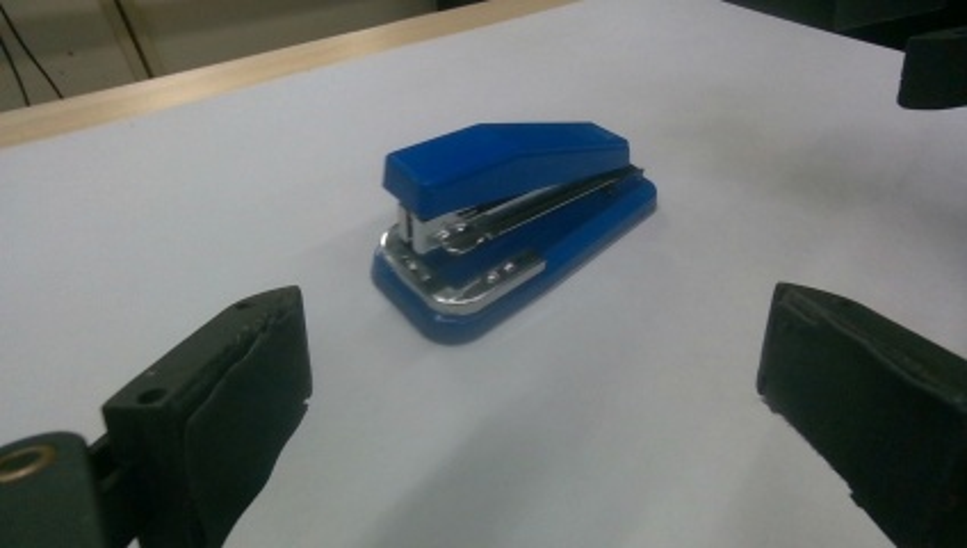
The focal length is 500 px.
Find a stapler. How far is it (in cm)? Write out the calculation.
Pixel: (548, 188)
Opposite edges: (376, 284), (606, 130)
Apparent size = √((606 − 376)² + (284 − 130)²) = 277 px
Actual size ≈ 11.5 cm
Depth = focal length × actual size / apparent size = 500 × 11.5 / 277 = 20.8 cm
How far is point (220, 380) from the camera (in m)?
0.066
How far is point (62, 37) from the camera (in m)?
1.040
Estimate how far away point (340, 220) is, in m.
0.223
